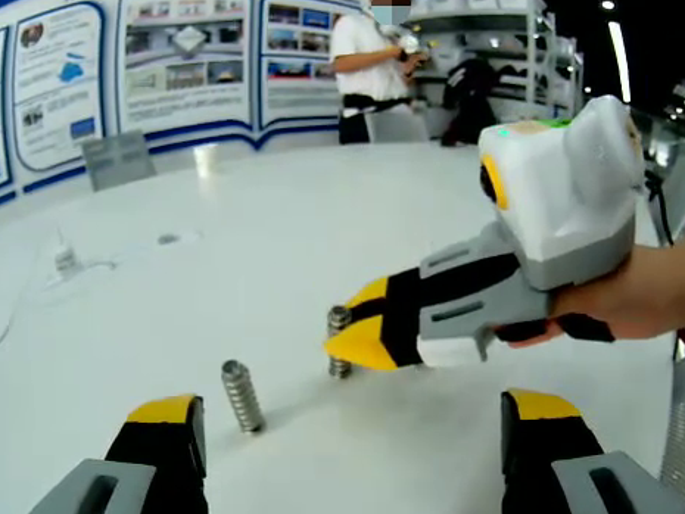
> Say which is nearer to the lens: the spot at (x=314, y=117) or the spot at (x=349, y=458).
In the comparison between the spot at (x=314, y=117) and the spot at (x=349, y=458), the closer to the camera is the spot at (x=349, y=458).
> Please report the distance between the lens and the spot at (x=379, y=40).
The picture puts the spot at (x=379, y=40) at a depth of 52.4 inches.
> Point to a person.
(x=369, y=37)
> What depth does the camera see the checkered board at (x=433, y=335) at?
The camera can't see the checkered board from here.
